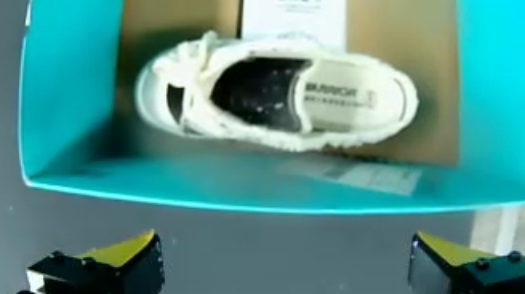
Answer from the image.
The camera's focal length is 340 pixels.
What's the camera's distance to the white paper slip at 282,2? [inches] 13.6 inches
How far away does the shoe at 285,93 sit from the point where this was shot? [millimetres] 257 millimetres
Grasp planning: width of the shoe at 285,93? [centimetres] 8.7 centimetres
